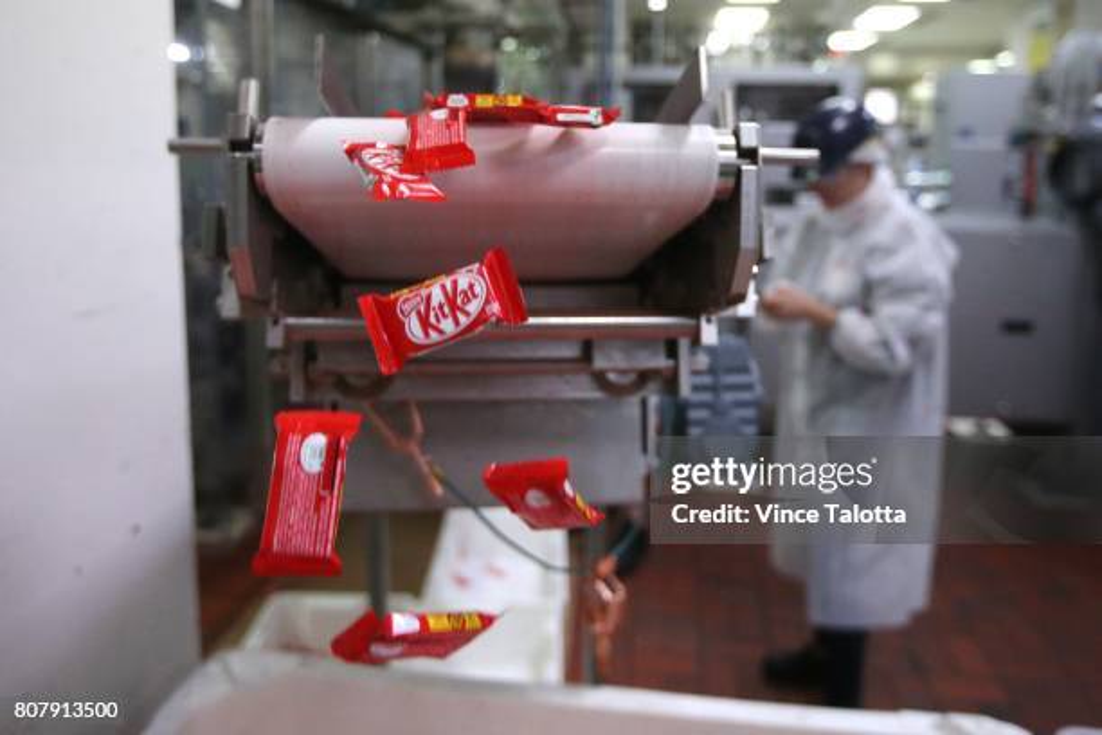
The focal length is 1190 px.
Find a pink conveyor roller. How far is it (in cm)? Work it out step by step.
Position in the image: (496, 197)
Opposite edges: (269, 197), (712, 197)
Apparent span = 712 - 269 = 443 px
Real span: about 29.1 cm
Depth = focal length * real span / apparent span = 1190 * 29.1 / 443 = 78.2 cm
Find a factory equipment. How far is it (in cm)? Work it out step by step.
Position in the image: (569, 256)
Opposite edges: (224, 289), (753, 267)
Apparent span = sqrt((753 - 224)^2 + (289 - 267)^2) = 529 px
Real span: about 38.2 cm
Depth = focal length * real span / apparent span = 1190 * 38.2 / 529 = 85.9 cm
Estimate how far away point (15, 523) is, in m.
0.86
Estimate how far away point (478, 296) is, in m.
0.74
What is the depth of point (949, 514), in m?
0.79
